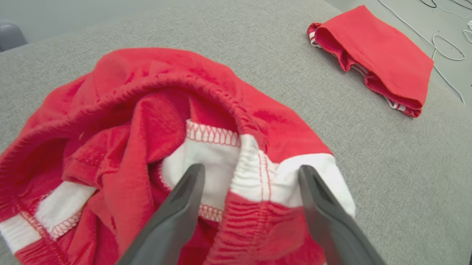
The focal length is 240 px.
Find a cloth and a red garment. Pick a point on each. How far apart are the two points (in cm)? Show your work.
Cloth: pixel (371, 46), depth ≈ 33.2 cm
Red garment: pixel (160, 114), depth ≈ 10.8 cm
Difference across the image ≈ 25.4 cm
Depth difference = 33.2 - 10.8 = 22.4 cm
Distance = √(difference across the image² + depth difference²) = √(25.4² + 22.4²) = 33.9 cm
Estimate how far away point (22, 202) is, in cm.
13.0
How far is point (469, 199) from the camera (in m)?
0.276
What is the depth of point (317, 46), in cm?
32.9
